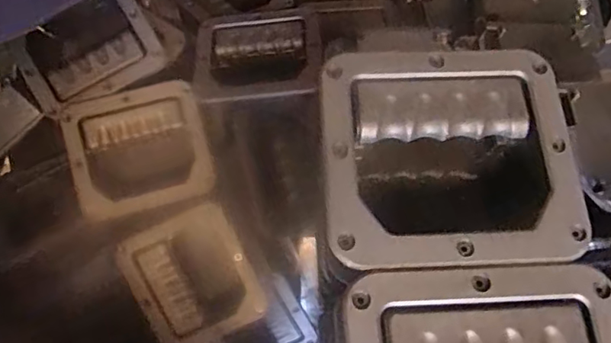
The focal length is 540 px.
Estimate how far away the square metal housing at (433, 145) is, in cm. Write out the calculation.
Edge pixels: (321, 166), (579, 166)
Real span ≈ 16.0 cm
Apparent span = 579 − 321 = 258 px
Depth = focal length × real span / apparent span = 540 × 16.0 / 258 = 33.5 cm
